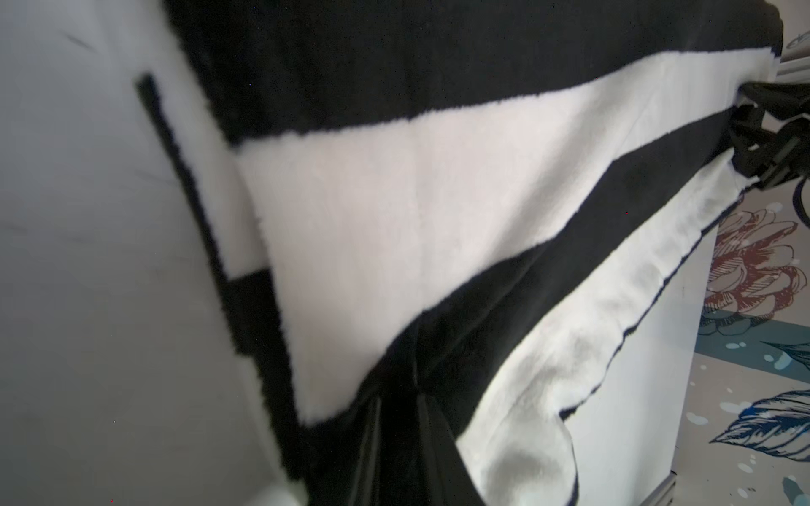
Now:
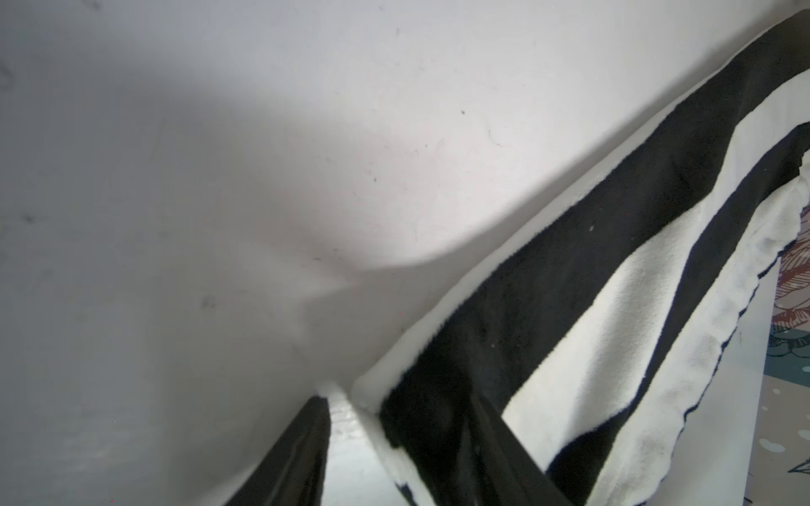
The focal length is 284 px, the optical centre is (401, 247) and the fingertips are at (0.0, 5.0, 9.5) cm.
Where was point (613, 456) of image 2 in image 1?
[541, 331]
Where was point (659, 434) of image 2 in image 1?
[595, 339]
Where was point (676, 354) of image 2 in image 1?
[618, 262]
